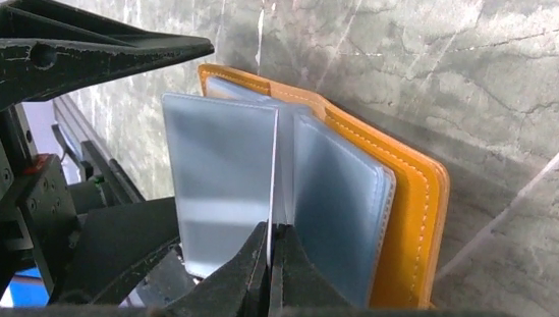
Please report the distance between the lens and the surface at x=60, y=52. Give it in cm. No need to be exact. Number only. 15
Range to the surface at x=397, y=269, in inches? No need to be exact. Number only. 4
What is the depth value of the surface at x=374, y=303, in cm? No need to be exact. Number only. 12
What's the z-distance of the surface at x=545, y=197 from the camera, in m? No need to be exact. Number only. 0.11
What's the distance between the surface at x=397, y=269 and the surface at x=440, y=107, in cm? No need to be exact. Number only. 5
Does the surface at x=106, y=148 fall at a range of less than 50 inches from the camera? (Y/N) Y
